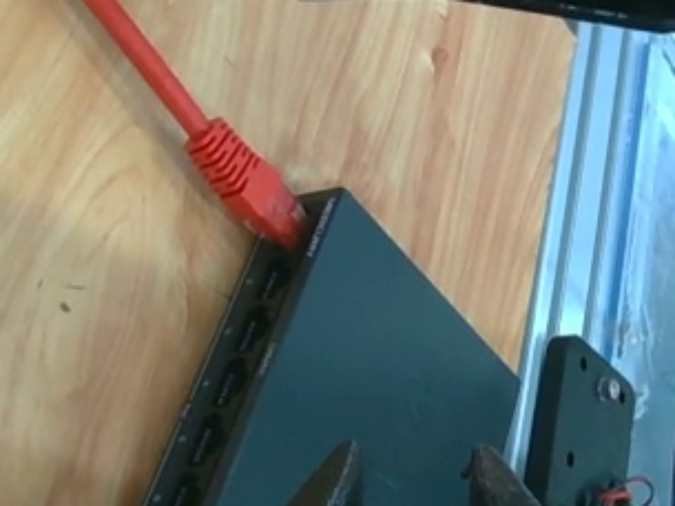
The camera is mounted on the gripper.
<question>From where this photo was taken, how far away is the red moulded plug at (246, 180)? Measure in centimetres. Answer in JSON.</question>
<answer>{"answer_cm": 20.7}</answer>
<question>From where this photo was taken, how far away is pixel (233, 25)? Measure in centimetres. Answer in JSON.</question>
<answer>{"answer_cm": 23.3}</answer>
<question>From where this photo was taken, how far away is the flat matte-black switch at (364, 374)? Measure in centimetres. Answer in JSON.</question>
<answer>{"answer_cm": 21.6}</answer>
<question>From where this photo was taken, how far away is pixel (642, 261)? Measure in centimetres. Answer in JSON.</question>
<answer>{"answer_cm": 40.8}</answer>
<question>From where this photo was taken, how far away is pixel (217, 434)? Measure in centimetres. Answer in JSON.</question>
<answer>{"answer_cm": 19.3}</answer>
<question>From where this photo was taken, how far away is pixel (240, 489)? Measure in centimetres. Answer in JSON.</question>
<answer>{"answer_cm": 18.2}</answer>
